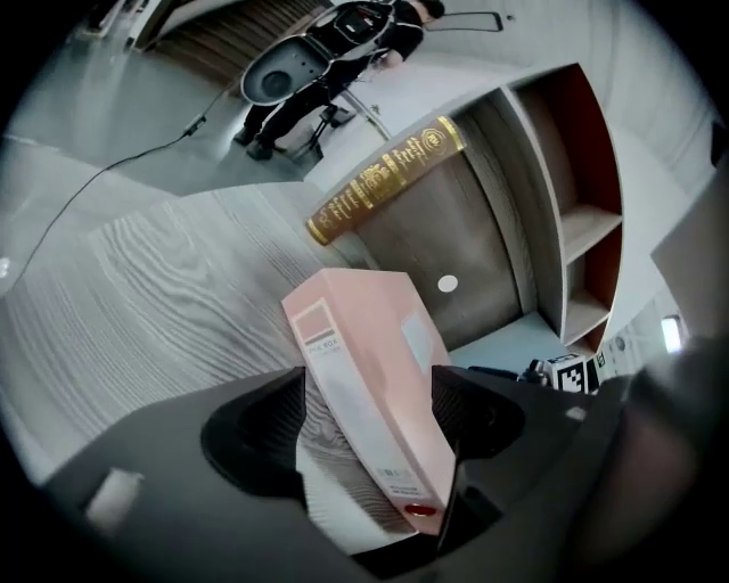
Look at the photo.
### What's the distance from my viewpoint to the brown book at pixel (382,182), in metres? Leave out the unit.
0.180

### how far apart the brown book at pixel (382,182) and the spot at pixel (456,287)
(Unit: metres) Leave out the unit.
0.343

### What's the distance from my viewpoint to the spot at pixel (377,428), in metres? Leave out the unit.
0.098

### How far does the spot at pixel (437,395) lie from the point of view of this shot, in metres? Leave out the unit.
0.075

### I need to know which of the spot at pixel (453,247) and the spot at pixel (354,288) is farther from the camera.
spot at pixel (453,247)

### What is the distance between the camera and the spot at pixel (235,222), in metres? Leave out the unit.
0.127

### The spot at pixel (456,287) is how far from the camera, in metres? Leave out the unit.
0.418

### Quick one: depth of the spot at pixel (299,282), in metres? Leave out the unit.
0.164

